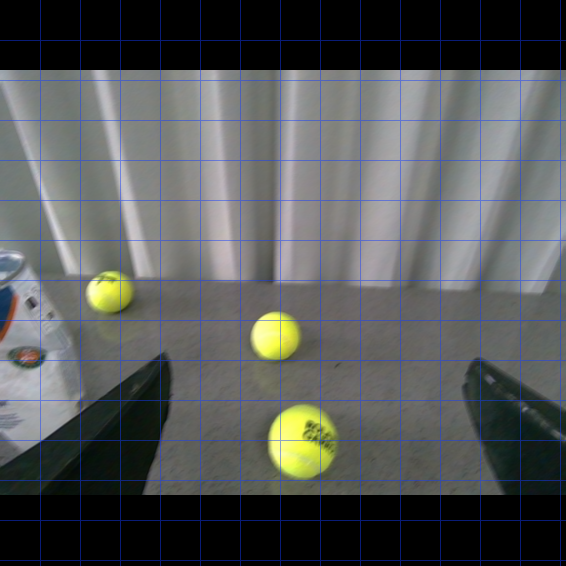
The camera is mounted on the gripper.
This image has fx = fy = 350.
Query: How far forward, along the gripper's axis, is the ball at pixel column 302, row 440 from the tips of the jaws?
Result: approximately 0.140 m
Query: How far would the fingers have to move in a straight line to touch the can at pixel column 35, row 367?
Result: approximately 0.310 m
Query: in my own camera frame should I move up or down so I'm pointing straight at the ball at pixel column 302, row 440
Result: down
